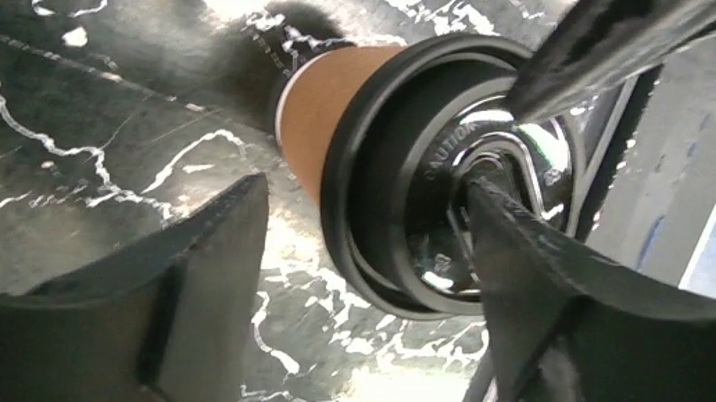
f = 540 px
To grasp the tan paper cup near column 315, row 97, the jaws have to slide left.
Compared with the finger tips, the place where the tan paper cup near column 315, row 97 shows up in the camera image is higher.
